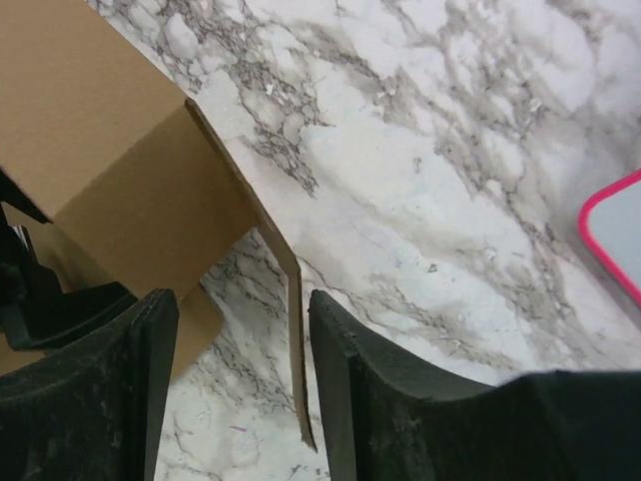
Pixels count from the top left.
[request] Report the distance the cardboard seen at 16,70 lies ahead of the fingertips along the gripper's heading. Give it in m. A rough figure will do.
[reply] 0.06m
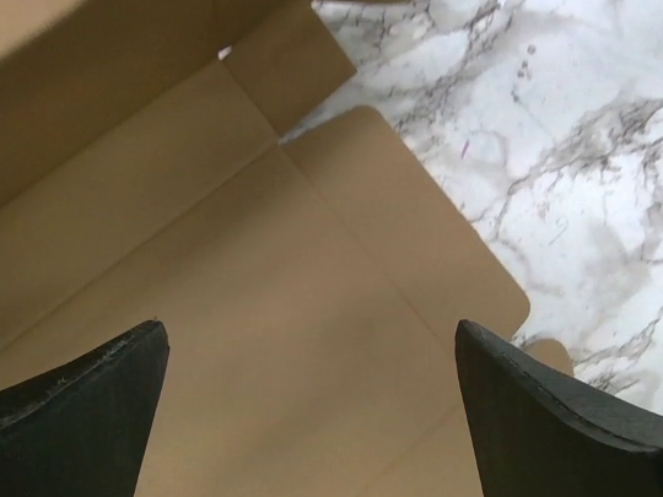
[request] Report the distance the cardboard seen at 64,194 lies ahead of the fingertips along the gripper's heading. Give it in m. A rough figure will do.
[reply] 0.13m
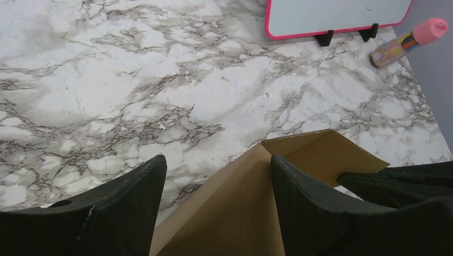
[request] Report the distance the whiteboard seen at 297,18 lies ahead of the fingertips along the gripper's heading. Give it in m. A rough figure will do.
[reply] 0.33m
